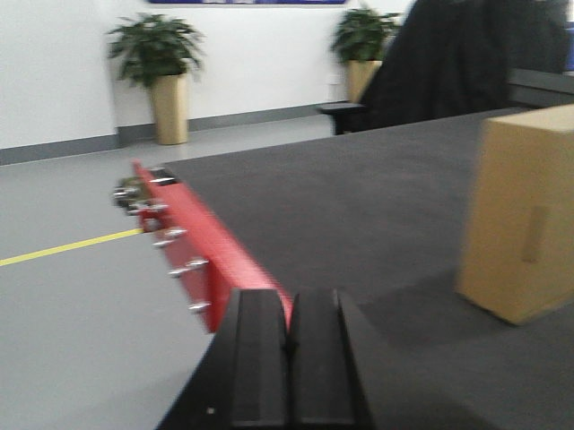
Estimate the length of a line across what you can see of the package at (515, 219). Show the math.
Actual size: about 17.2 cm
Endpoints: (515, 114), (515, 323)
Size in pixels = 323 - 114 = 209 px
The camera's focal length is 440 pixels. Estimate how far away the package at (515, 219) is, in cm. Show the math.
Distance from the camera = focal length * actual size / size in pixels = 440 * 17.2 / 209 = 36.2 cm
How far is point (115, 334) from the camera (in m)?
1.54
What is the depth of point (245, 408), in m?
0.08
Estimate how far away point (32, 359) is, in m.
1.43
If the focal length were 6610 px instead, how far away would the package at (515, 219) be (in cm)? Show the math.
Distance from the camera = focal length * actual size / size in pixels = 6610 * 17.2 / 209 = 544.0 cm
